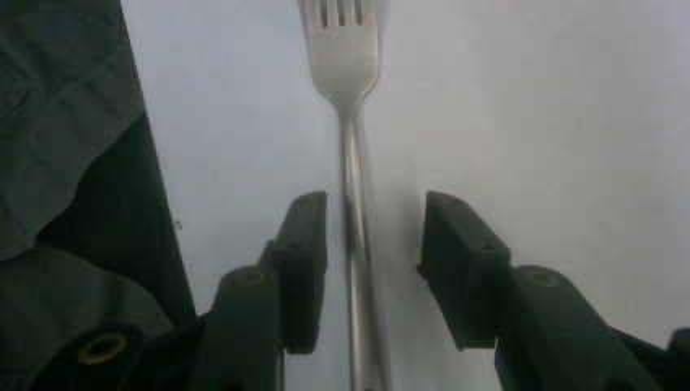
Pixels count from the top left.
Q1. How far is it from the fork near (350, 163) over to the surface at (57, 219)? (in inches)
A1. 6.5

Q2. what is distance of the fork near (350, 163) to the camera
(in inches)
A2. 4.8

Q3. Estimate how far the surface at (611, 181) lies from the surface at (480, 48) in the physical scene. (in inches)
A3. 2.4

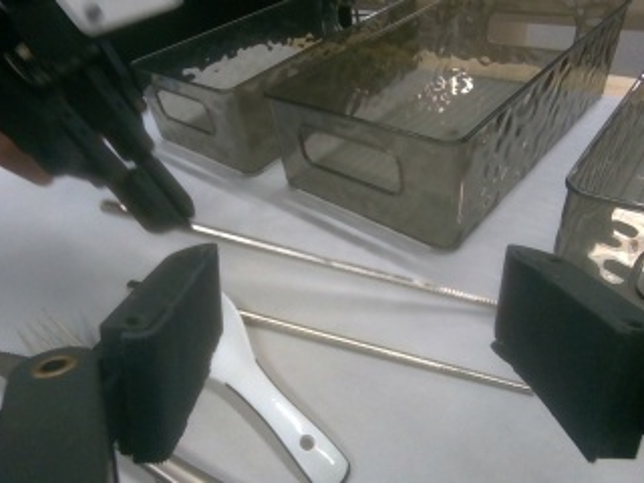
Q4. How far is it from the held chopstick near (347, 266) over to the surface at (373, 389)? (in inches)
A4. 3.3

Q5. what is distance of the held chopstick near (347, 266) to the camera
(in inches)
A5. 10.7

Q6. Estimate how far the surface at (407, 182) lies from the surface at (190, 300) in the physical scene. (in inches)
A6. 7.6

